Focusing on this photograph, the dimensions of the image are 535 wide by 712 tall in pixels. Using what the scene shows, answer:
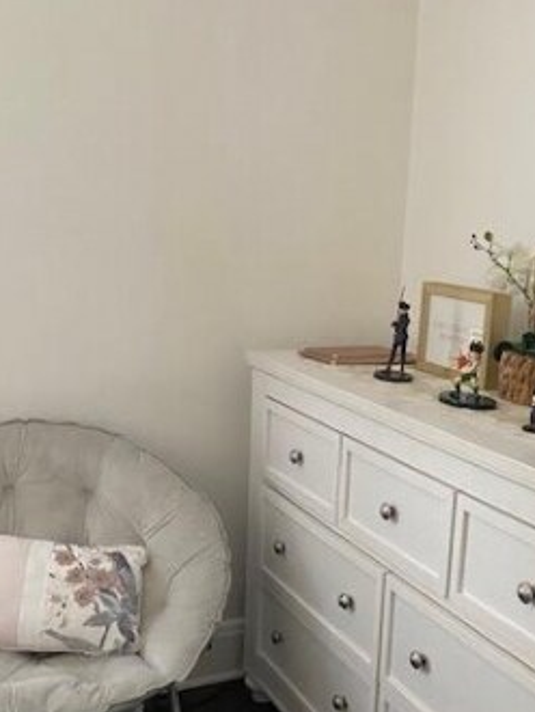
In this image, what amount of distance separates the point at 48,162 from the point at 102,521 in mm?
854

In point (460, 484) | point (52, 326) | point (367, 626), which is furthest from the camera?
point (52, 326)

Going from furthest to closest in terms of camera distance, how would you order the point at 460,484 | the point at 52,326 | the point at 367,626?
the point at 52,326, the point at 367,626, the point at 460,484

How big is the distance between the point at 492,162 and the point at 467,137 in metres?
0.14

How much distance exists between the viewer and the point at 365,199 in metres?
2.81

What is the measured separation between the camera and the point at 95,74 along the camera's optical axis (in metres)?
2.48

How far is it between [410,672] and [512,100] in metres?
1.36

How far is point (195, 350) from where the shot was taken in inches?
105

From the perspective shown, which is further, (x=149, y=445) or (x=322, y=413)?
(x=149, y=445)

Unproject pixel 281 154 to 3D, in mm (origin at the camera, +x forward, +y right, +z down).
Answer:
(2700, 40, -525)

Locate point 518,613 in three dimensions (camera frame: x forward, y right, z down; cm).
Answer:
(159, 42, 43)

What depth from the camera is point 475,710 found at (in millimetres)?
1713

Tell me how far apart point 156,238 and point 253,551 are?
850 mm

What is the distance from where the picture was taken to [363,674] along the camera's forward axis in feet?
6.86

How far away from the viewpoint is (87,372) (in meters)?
2.56

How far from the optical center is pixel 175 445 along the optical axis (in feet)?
8.81

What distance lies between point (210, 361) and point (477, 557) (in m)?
1.16

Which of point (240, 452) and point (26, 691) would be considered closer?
point (26, 691)

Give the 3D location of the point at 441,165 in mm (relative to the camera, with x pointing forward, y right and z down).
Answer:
(2708, 466, -507)

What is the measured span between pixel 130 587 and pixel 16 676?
1.02ft

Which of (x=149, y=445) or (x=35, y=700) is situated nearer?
(x=35, y=700)

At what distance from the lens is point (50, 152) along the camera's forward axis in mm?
2454

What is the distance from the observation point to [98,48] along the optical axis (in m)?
2.48
